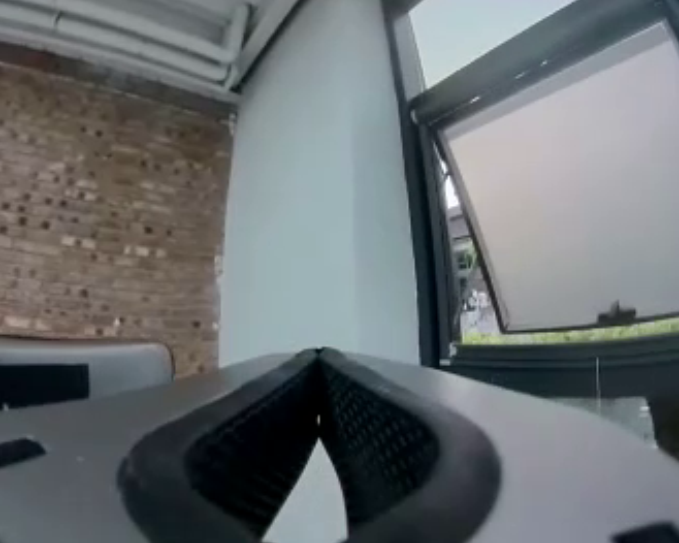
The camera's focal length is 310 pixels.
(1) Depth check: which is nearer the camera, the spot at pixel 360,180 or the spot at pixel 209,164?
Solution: spot at pixel 360,180
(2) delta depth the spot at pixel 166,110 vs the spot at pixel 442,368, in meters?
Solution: 0.61
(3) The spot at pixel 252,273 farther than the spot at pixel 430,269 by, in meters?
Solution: 0.39
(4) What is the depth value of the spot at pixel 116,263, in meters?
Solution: 1.33
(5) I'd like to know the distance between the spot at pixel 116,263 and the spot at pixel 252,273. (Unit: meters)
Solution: 0.71
